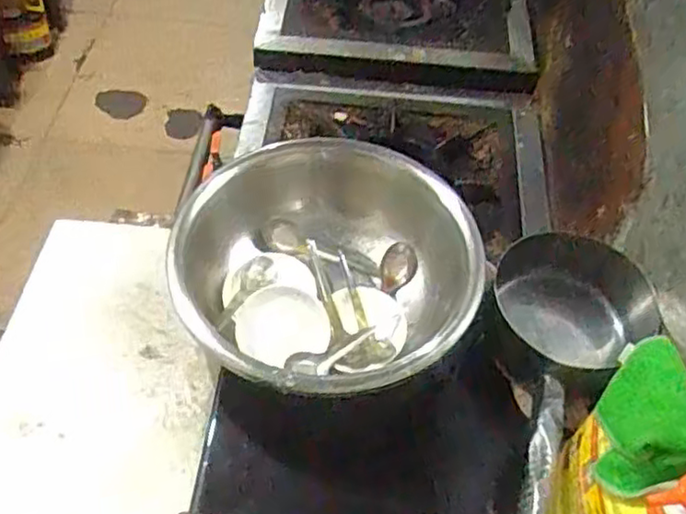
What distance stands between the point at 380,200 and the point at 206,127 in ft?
2.699

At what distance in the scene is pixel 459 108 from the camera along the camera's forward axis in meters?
1.515

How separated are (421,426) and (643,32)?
2.074ft

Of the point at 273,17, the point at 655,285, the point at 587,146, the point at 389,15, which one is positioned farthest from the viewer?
the point at 389,15

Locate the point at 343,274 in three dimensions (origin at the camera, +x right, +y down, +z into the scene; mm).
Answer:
(0, 23, 941)

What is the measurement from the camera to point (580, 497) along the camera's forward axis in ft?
2.130

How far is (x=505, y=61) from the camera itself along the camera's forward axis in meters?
1.501

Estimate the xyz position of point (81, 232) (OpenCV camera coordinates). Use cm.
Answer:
(-36.9, -3.4, 96.9)

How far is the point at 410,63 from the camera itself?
1508 millimetres

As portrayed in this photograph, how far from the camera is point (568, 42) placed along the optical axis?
1.444 m

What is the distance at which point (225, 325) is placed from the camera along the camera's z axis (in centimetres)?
79.9

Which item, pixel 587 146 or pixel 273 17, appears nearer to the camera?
pixel 587 146

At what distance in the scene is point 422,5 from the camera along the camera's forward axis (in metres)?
1.800

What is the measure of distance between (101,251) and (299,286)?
1.070 feet

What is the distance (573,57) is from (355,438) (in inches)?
38.59

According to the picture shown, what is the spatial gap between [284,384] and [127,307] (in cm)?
29.9

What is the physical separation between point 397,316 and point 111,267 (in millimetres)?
432

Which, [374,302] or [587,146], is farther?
[587,146]

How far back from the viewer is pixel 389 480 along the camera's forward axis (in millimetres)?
846

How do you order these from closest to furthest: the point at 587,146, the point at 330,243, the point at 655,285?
the point at 655,285, the point at 330,243, the point at 587,146

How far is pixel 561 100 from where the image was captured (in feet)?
4.835

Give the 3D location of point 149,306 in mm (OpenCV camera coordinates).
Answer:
(-245, 62, 870)

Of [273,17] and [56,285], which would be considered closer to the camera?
[56,285]
